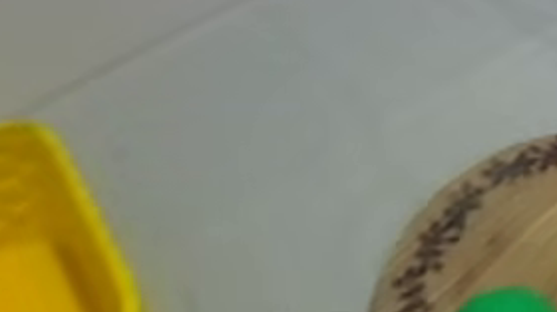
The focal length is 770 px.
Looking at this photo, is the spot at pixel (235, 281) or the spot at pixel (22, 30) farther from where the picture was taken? the spot at pixel (22, 30)
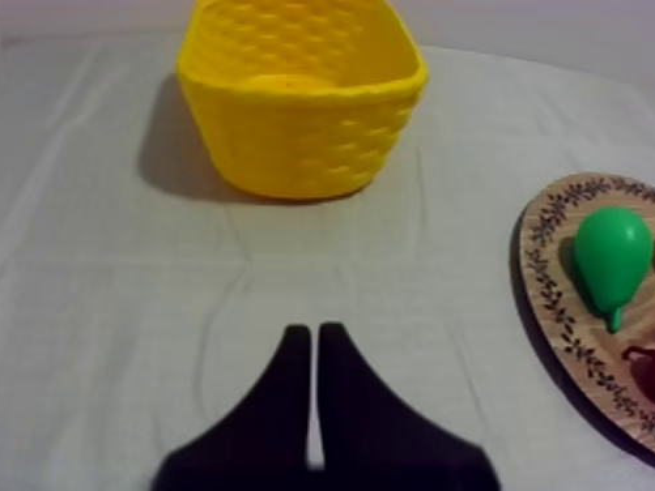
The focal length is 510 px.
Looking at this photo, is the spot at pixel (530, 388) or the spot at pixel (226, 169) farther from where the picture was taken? the spot at pixel (226, 169)
